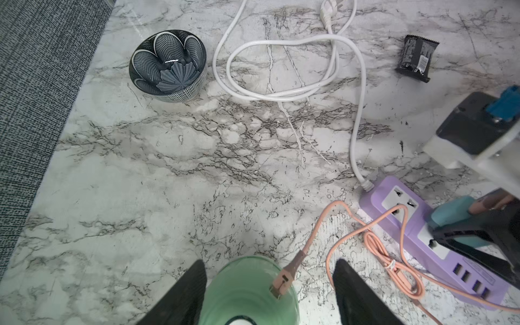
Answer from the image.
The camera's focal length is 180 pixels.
- Relative to my gripper, is the mint-green grinder at (x=241, y=301) on the left or the right?
[A] right [B] left
- B
- How far should the fingers shift up or down, in the wrist frame, to be in line with the purple power strip at (x=454, y=270)?
[A] 10.0 cm down [B] 10.0 cm up
- A
- Would moving the gripper 4 cm in its pointing direction leave it still before the purple power strip at (x=454, y=270)?
[A] No [B] Yes
- B
- How far forward is the mint-green grinder at (x=241, y=301), measured from the fingertips along where the gripper points?
- 0.7 cm
- Based on the wrist camera, what up or down move of the end effector aligns it with the mint-green grinder at (x=241, y=301)?
[A] 4.2 cm up [B] 4.2 cm down
- B
